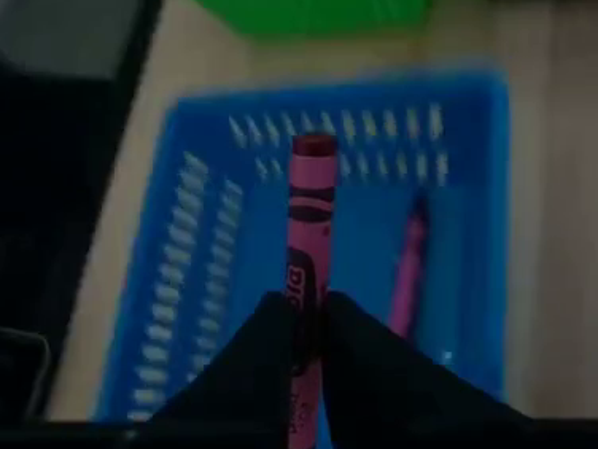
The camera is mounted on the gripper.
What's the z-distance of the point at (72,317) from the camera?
about 23.7 cm
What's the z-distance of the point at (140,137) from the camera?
about 26.0 cm
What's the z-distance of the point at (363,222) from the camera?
about 20.2 cm
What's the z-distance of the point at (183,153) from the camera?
about 18.7 cm
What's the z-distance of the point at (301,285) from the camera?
about 9.9 cm
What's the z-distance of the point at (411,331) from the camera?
about 18.1 cm
